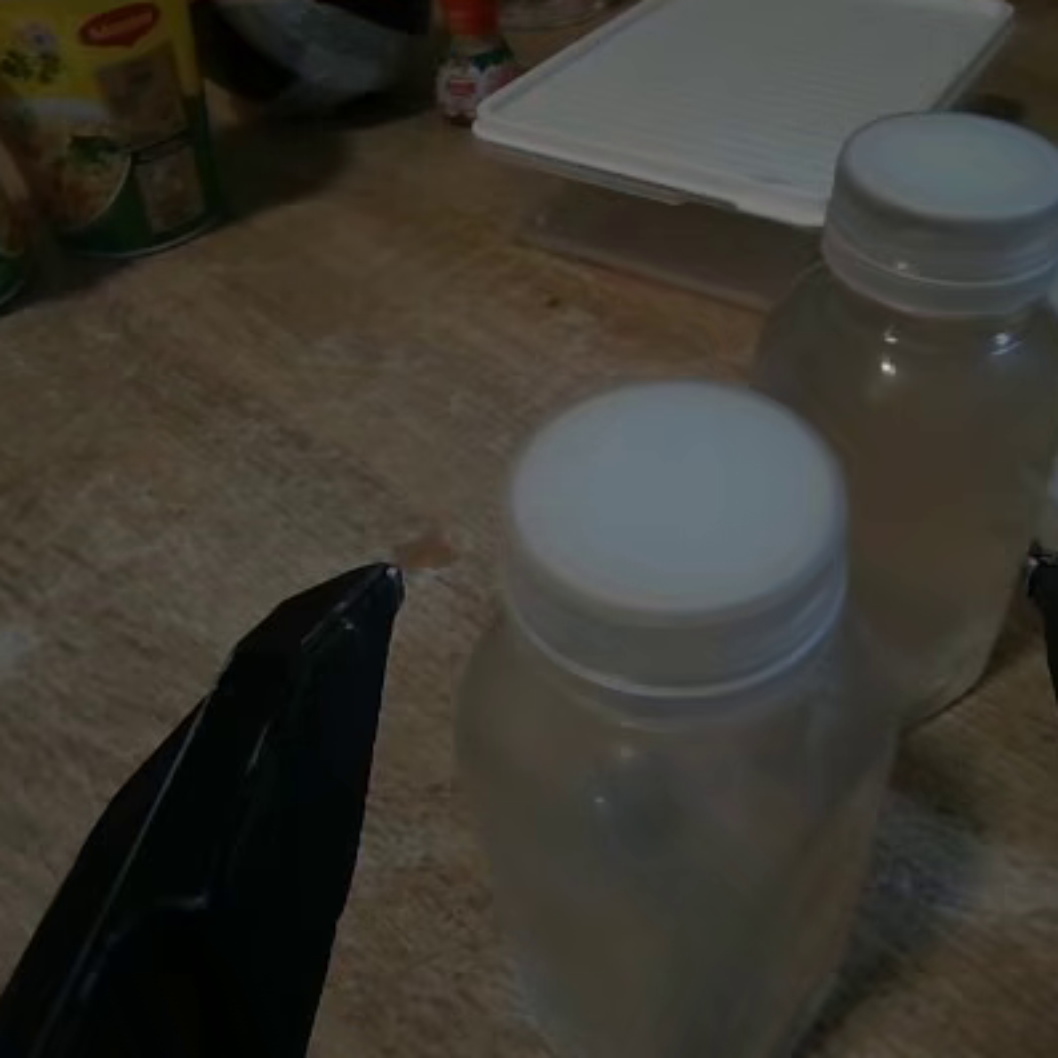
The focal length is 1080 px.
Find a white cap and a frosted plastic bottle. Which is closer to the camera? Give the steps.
White cap: pixel (678, 510), depth ≈ 11.8 cm
Frosted plastic bottle: pixel (920, 350), depth ≈ 17.1 cm
Comparison: 11.8 < 17.1
Answer: white cap
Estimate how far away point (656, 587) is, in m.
0.110
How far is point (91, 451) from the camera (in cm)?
31.5
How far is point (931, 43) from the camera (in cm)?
40.2
